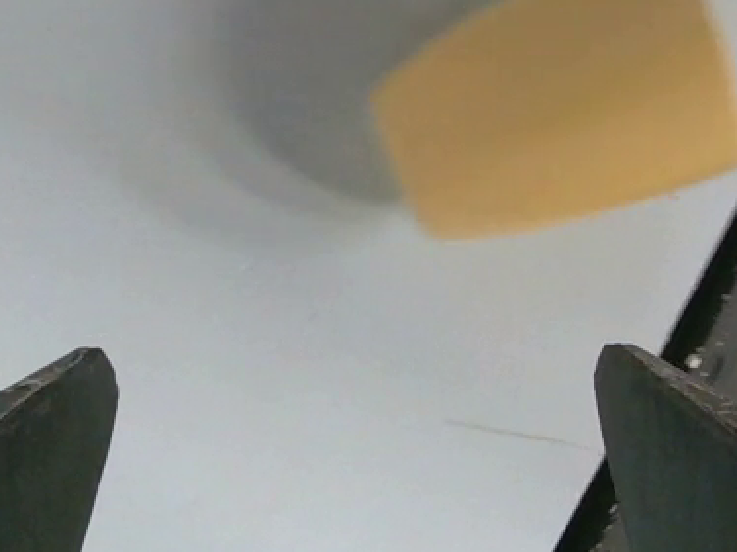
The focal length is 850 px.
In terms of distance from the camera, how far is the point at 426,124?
0.858 ft

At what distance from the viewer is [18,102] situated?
270mm

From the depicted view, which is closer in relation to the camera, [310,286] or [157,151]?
[157,151]

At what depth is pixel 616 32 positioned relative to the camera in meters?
0.237

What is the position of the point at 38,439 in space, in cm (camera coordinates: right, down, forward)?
(-4.5, 2.2, 11.5)

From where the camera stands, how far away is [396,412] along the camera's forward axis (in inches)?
12.68

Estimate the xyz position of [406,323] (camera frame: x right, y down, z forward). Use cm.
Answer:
(1.4, 1.8, 32.2)

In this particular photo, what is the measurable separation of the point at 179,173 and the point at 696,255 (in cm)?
22.5

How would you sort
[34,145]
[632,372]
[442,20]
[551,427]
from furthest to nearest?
[551,427], [442,20], [34,145], [632,372]

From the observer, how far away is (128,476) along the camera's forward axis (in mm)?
288

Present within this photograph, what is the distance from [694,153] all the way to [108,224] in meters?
0.186

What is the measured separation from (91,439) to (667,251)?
0.288 m

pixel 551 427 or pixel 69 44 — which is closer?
pixel 69 44

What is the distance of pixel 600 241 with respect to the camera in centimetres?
35.2

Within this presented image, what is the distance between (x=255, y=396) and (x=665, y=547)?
20.2cm

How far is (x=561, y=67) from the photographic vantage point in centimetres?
24.3

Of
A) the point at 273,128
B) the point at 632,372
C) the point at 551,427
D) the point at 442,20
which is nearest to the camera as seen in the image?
the point at 632,372

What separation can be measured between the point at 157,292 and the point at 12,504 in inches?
7.30

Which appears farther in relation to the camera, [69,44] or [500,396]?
[500,396]

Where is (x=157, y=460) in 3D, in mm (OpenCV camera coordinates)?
(-73, 64, 291)

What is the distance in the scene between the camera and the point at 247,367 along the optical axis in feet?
0.987

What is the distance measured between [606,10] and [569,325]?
0.479ft

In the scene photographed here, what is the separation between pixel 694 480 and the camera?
106 millimetres
